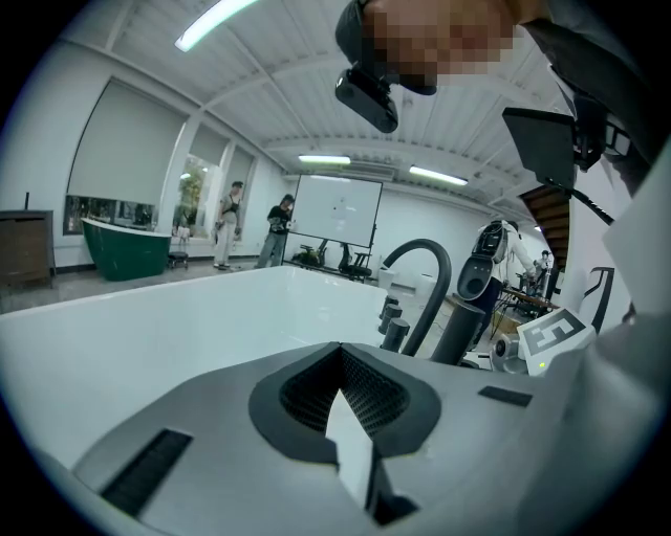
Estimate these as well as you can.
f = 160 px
Out of point [229, 317] and the whiteboard at [337, 216], closest to the camera is point [229, 317].
Relative to the camera, point [430, 262] is deeper than point [202, 172] by 1.49 meters.
From the lens, point [202, 170] is about 2.16 meters away.
The camera's distance to point [356, 275] comes out to 2.70 meters.
The real-world distance between point [202, 172] and point [229, 317] is approximately 3.26 meters.
